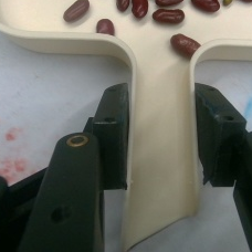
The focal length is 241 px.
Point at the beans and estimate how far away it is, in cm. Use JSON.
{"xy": [169, 13], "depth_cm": 11.1}
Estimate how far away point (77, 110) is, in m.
0.113
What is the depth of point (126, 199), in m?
0.091
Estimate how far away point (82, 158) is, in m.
0.061
